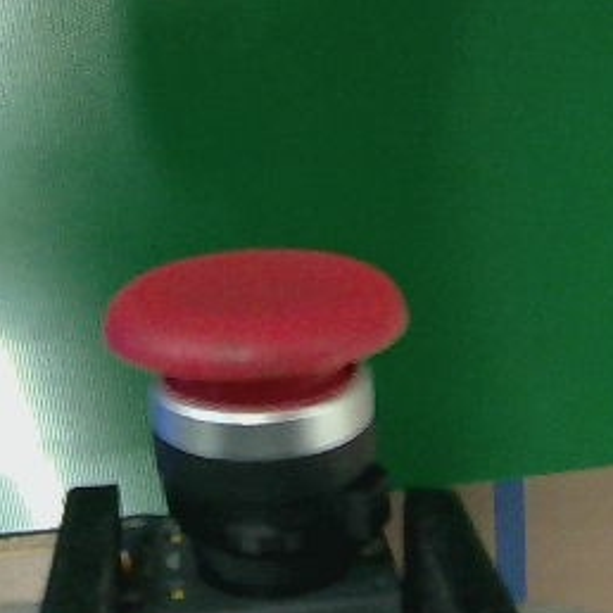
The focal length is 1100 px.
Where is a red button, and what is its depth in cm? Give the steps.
Location: (262, 326)
Edges: (105, 329), (405, 329)
Apparent size = 405 - 105 = 300 px
True size ~ 4.3 cm
Depth = focal length * true size / apparent size = 1100 * 4.3 / 300 = 15.8 cm
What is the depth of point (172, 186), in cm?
24.6
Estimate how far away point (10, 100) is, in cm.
24.1
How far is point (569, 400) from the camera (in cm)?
25.8
